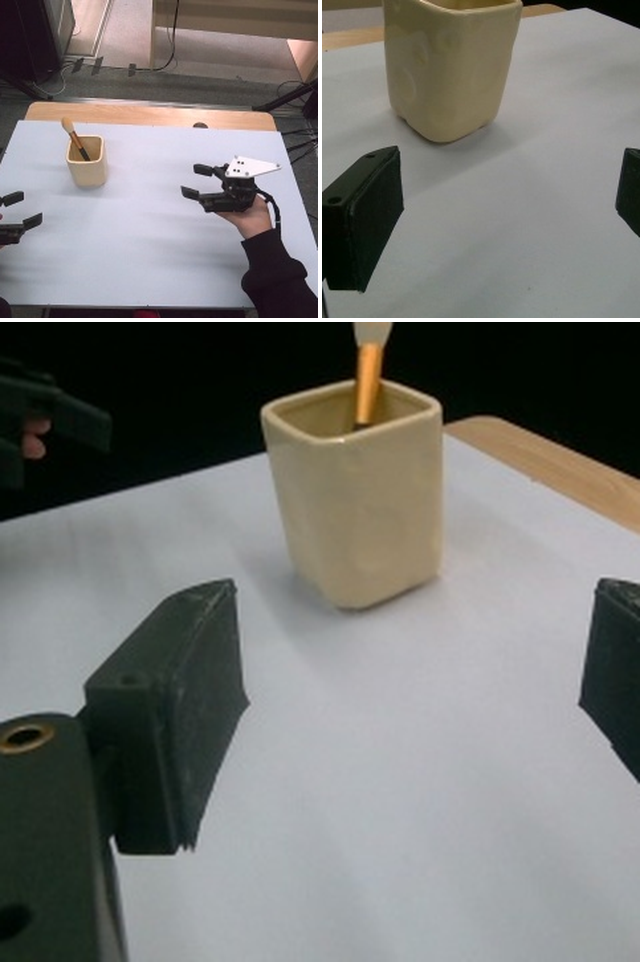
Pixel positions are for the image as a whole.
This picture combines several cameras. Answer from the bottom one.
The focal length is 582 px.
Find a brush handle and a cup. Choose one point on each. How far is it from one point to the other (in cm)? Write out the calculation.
Brush handle: at (369, 376), depth ≈ 34.3 cm
Cup: at (358, 496), depth ≈ 30.4 cm
Offset across the image ≈ 8.1 cm
Depth offset = 34.3 − 30.4 = 3.9 cm
Straight-line distance = √(offset across the image² + depth offset²) = √(8.1² + 3.9²) = 9.0 cm
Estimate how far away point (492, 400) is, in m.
1.38
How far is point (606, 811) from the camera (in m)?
0.24
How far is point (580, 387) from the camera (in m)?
1.45
